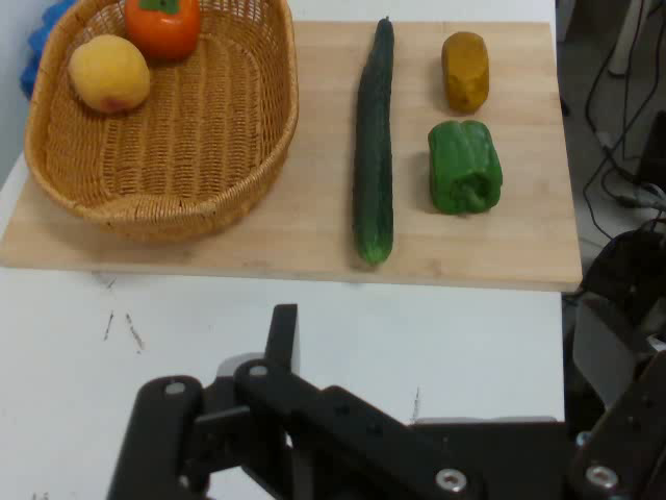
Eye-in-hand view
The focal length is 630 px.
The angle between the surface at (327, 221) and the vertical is 89 deg.
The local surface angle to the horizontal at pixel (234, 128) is 1 deg.
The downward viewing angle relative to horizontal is 58 deg.
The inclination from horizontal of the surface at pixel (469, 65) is 2 deg.
